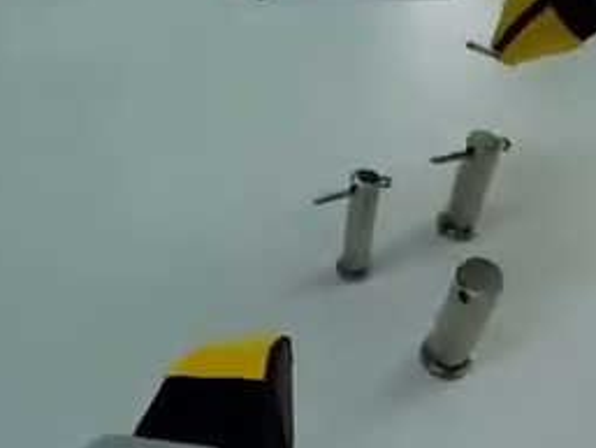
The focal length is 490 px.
From the camera, how far is pixel (469, 191)? (in cm) Write numbers in words. Twenty-six centimetres
Between pixel (481, 398) and pixel (469, 191), how far is it? (in cm) Write numbers in words. Eleven centimetres
Is it pixel (284, 107) or pixel (318, 323) that's closer to the camera? Pixel (318, 323)
depth check: pixel (221, 117) vs pixel (502, 425), which is farther Pixel (221, 117)
What's the camera's distance to pixel (265, 119)? (in cm) Write numbers in words. Thirty-five centimetres
